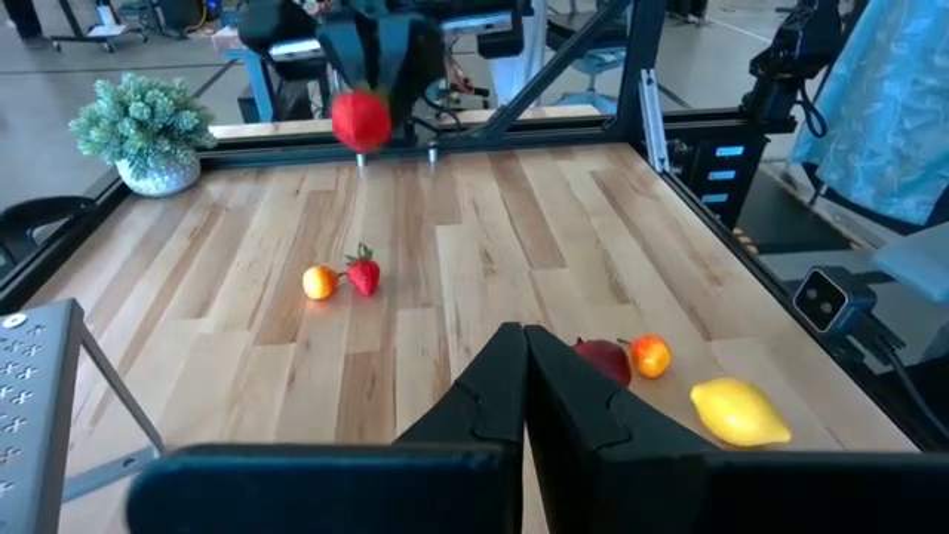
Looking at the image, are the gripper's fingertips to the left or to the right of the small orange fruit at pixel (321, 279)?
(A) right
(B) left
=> (A) right
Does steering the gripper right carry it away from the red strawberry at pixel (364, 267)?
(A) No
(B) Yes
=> (B) Yes
